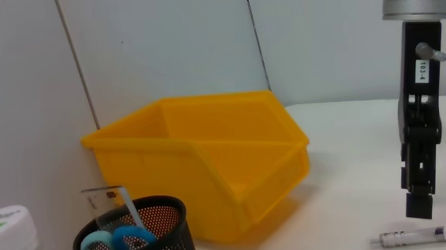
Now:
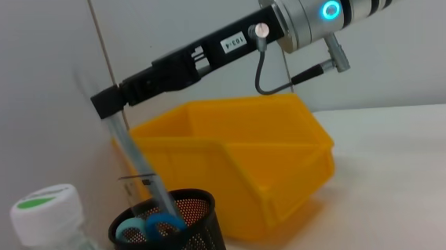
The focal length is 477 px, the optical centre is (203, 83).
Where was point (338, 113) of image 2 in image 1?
[313, 106]
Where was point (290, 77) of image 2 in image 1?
[265, 68]
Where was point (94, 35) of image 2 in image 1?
[60, 31]
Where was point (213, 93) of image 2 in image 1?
[187, 89]
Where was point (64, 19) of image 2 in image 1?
[28, 14]
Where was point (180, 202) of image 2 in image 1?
[150, 209]
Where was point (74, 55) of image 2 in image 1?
[39, 52]
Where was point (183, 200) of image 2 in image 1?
[153, 207]
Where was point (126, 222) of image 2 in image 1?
[91, 235]
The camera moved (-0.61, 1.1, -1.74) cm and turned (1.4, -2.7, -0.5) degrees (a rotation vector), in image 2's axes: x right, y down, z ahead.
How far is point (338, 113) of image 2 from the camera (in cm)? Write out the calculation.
Same point in image 1: (313, 106)
Lens distortion: small
With the camera's turn undone = (313, 106) rotated by (-1.4, 2.7, 0.5) degrees = (337, 119)
Parallax in y = 119 - 113 = 6 px, too small to triangulate
Depth: about 86.5 cm
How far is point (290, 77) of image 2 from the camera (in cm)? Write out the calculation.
Same point in image 1: (265, 68)
Lens distortion: small
With the camera's turn undone = (265, 68) rotated by (-1.4, 2.7, 0.5) degrees = (288, 80)
Parallax in y = 80 - 77 = 3 px, too small to triangulate
Depth: about 92.3 cm
